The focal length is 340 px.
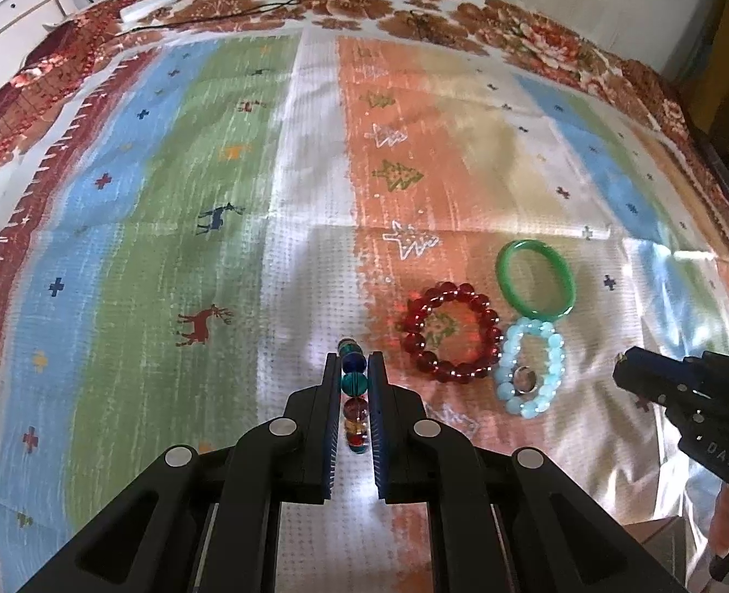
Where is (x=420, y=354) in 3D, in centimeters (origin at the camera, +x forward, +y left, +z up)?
(19.4, -3.3, -3.4)

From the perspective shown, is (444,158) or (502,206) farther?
(444,158)

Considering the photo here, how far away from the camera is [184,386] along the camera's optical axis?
16.2cm

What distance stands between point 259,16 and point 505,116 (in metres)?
0.48

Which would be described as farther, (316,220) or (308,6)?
(308,6)

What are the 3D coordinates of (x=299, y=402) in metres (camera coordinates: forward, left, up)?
(0.091, 0.018, -0.030)

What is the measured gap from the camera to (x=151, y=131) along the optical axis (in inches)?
10.18

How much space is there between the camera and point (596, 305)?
238 mm

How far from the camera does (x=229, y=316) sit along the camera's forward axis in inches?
7.37

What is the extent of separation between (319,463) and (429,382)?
13.2 centimetres

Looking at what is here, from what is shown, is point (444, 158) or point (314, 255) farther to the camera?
point (444, 158)

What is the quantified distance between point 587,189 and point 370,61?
325mm

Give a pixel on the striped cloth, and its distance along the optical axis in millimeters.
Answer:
(217, 158), 249 millimeters

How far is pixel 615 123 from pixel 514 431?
27.90 inches

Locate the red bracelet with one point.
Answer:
(452, 333)

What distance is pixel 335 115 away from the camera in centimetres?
30.1

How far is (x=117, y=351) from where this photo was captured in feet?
0.53

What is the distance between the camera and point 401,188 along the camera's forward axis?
0.868ft

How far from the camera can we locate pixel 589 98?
20.76 inches
